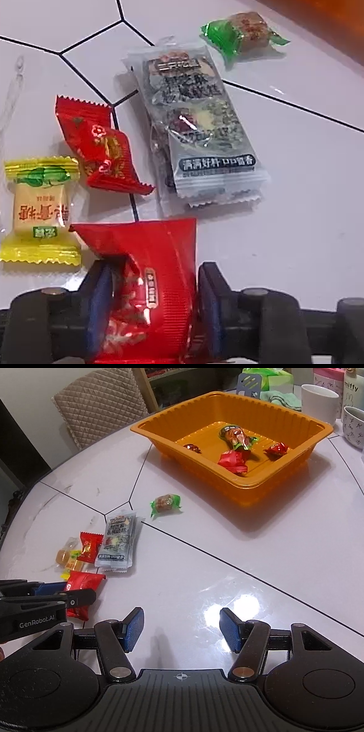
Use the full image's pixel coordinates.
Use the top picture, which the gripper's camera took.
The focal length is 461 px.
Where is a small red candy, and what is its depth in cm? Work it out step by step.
Pixel: (101, 149)
Edge pixels: (77, 159), (125, 134)
Size in pixels = √((125 - 77)² + (159 - 134)²) = 54 px
Physical size ≈ 2.3 cm
Distance = focal length × physical size / size in pixels = 461 × 2.3 / 54 = 19.6 cm
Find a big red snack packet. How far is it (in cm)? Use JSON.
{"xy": [153, 300], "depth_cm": 13.9}
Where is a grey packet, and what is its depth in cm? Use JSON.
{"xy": [199, 122], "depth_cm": 19.7}
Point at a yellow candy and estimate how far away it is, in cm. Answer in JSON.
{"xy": [40, 211], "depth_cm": 17.7}
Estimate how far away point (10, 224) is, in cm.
18.6
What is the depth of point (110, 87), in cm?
23.1
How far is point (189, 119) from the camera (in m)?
0.196
